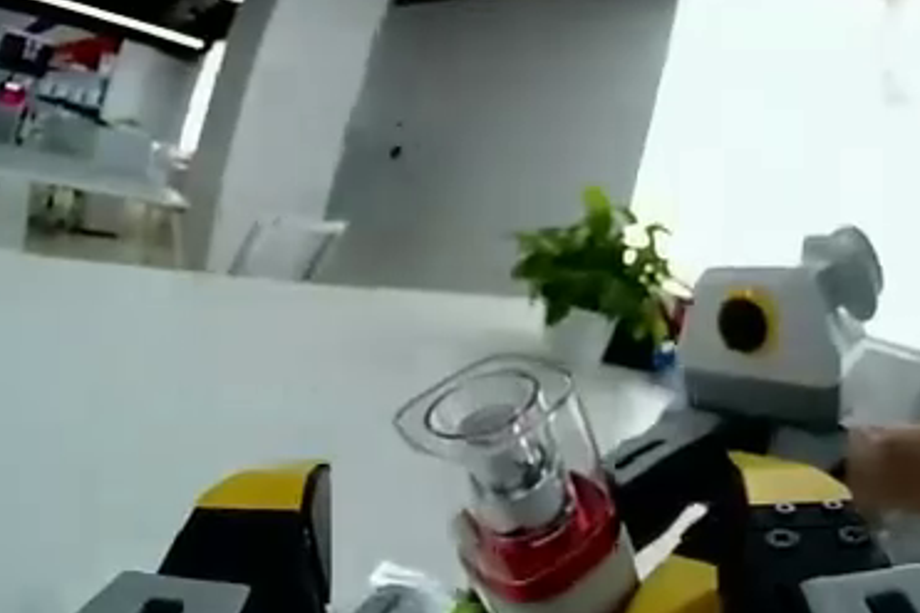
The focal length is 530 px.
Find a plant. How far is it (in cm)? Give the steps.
Position in the image: (601, 264)
Opposite edges: (521, 246), (668, 271)
Apparent size = sqrt((668 - 521)^2 + (271 - 246)^2) = 149 px
Physical size ≈ 31.3 cm
Depth = focal length * physical size / apparent size = 530 * 31.3 / 149 = 111.3 cm
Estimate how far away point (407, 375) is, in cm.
77.2
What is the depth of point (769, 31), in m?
2.153
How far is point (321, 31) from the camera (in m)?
2.475
